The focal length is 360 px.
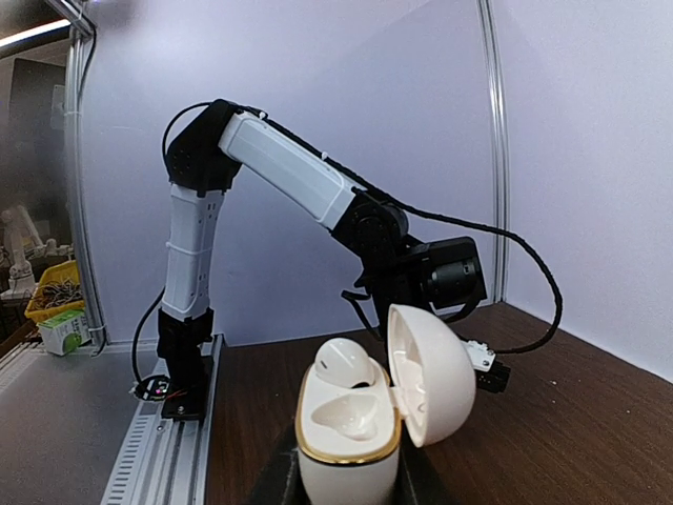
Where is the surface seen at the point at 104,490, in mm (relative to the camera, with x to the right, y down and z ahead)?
(-279, 283, 287)

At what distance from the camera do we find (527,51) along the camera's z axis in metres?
0.687

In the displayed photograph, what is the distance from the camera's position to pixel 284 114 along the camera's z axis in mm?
712

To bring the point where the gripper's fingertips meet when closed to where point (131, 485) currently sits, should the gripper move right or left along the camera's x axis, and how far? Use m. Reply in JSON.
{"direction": "left", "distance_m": 0.249}

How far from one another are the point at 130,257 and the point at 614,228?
0.986m

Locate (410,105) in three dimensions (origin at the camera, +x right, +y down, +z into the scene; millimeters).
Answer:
(161, -337, 778)

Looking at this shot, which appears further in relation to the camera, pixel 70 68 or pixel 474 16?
pixel 474 16

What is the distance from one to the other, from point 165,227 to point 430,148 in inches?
24.57

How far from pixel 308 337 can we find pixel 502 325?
43.8 centimetres

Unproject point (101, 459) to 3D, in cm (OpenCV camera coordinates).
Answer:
(-31.7, 27.5, 33.9)

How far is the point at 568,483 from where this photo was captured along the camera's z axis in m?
0.282

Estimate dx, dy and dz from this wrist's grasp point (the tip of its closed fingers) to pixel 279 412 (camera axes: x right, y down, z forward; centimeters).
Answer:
(-9.3, 18.2, 38.6)

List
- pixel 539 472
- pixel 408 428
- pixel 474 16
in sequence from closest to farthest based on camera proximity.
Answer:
pixel 408 428
pixel 539 472
pixel 474 16

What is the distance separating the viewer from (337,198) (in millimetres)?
365

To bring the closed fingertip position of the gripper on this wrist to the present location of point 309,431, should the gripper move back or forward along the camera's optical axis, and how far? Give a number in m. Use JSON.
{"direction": "back", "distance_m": 0.026}

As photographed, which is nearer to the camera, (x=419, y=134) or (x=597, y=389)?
(x=597, y=389)

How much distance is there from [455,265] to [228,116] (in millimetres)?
302

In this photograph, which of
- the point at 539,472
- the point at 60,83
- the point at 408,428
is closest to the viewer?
the point at 408,428

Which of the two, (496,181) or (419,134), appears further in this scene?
(496,181)

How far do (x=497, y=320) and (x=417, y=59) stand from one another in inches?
25.32

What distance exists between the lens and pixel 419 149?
80.1 cm

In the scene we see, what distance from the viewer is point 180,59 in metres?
0.632

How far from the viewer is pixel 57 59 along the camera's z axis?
599 millimetres

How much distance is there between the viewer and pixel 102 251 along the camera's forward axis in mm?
658

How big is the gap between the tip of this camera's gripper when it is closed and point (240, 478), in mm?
349

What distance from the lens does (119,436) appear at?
392 mm

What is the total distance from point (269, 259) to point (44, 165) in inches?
24.50
